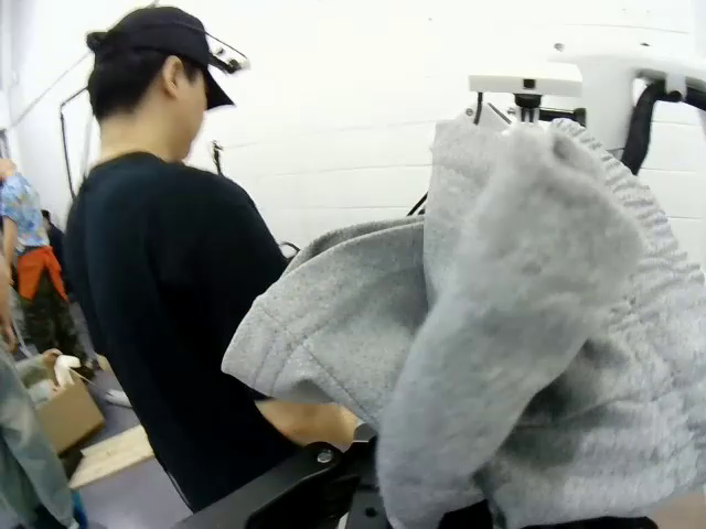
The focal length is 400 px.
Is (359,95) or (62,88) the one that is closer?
(359,95)

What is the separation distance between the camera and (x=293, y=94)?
1853 millimetres

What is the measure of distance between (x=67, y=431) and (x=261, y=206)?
180.7cm

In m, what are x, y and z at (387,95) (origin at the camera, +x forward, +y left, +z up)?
(1.668, -0.158, 0.783)

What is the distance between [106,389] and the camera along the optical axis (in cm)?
235.6

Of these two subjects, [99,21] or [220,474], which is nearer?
[220,474]

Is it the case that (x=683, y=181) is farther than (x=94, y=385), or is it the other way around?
(x=94, y=385)

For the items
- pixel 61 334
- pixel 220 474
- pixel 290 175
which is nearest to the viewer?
pixel 220 474

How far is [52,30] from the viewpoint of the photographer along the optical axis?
2.533 meters

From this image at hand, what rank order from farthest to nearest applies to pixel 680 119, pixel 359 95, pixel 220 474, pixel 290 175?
pixel 290 175, pixel 359 95, pixel 680 119, pixel 220 474

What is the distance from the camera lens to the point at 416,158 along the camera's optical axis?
171.2cm

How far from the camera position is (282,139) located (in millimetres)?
1962

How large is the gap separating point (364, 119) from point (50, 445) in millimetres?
2102

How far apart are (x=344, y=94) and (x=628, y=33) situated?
132.6 centimetres

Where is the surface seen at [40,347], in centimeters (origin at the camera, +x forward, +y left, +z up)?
(233.0, 237.3, -59.2)

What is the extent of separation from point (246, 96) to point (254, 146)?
0.923 feet

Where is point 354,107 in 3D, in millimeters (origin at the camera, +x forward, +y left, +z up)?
(1750, -10, 755)

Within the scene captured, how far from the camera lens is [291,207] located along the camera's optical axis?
2.073 meters

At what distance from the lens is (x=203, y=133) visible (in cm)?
217.2

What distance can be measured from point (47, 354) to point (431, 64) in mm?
2908

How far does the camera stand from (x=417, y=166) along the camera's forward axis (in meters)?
1.725

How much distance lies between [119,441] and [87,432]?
26.0 cm

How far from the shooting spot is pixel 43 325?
7.645ft
